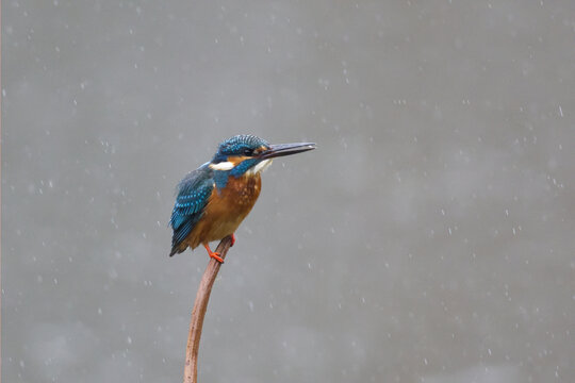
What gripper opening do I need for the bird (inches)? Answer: 1.9
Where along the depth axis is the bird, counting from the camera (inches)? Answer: 28.8
